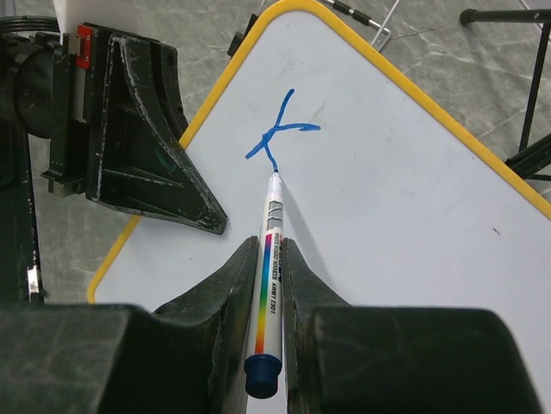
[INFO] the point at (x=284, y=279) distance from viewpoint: 4.1 in
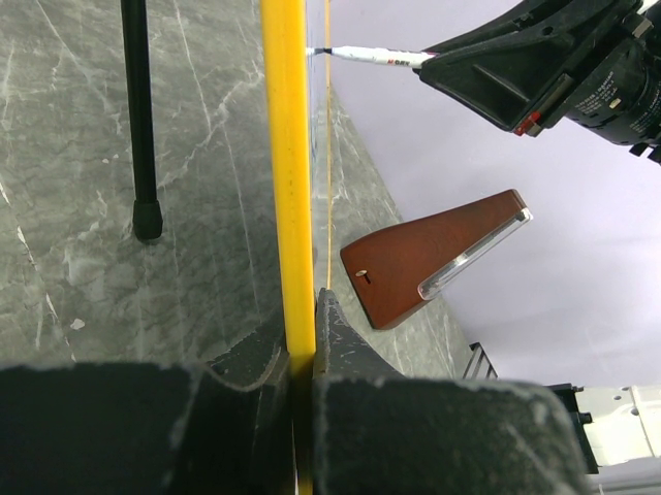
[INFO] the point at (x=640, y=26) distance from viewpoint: 9.4 in
